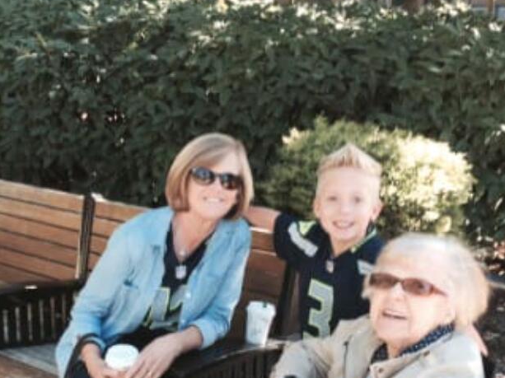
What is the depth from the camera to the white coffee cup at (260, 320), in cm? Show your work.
Edge pixels: (261, 300), (259, 346)
Physical span across the view ~ 16.4 cm
Span in the image = sqrt((261 - 259)**2 + (346 - 300)**2) = 46 px
Focal length ~ 930 px
Depth = focal length * physical span / span in the image = 930 * 16.4 / 46 = 331.6 cm
